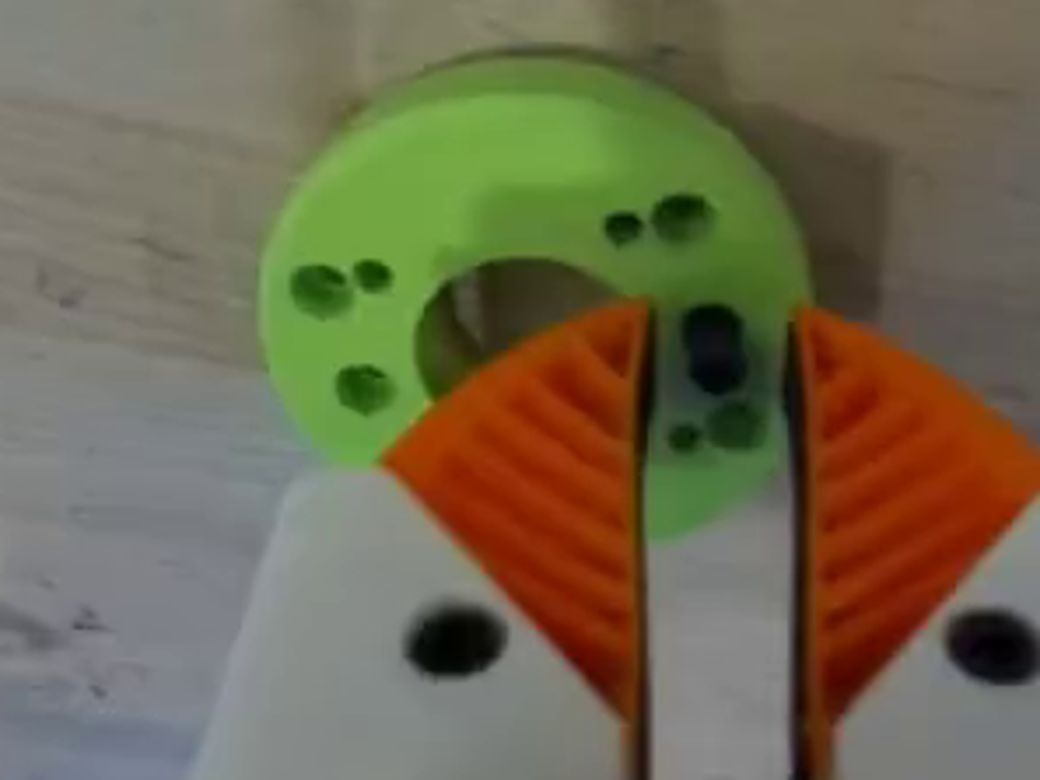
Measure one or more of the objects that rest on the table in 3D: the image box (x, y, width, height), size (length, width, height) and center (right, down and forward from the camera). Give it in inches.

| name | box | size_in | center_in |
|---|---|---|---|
| green plastic ring | [259, 56, 550, 483] | [3.1, 2.2, 1.7] | [0.1, -0.8, 7.6] |

